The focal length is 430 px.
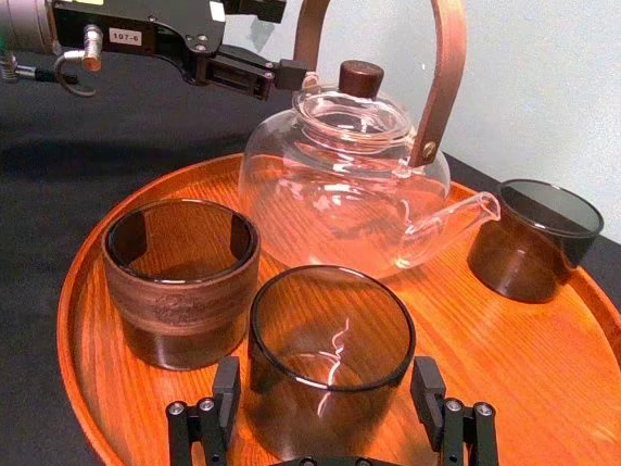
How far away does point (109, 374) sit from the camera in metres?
0.199

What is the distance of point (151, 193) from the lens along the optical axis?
0.321 m

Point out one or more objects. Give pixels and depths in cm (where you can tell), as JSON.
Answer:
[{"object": "teapot", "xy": [342, 186], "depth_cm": 24.2}, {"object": "tray", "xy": [570, 354], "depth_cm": 24.9}, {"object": "brown cup", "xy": [181, 279]}]

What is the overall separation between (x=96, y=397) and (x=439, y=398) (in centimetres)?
14.7

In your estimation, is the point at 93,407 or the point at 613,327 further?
the point at 613,327

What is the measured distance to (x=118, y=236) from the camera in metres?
0.202

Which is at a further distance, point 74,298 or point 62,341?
point 74,298

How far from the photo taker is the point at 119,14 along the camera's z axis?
252 mm

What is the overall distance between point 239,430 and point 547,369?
17.4cm

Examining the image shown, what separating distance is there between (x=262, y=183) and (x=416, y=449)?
0.166 meters

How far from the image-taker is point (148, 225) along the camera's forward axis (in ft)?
0.730

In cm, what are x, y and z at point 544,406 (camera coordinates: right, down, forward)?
(12.1, 9.0, 21.7)

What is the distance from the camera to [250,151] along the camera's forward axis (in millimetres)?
277

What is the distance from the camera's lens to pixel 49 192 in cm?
32.6

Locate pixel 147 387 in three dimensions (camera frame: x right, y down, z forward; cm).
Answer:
(-7.6, 7.2, 19.7)

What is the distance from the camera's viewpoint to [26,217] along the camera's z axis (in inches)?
11.69

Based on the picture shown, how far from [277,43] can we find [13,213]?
535mm

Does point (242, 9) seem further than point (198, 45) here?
Yes
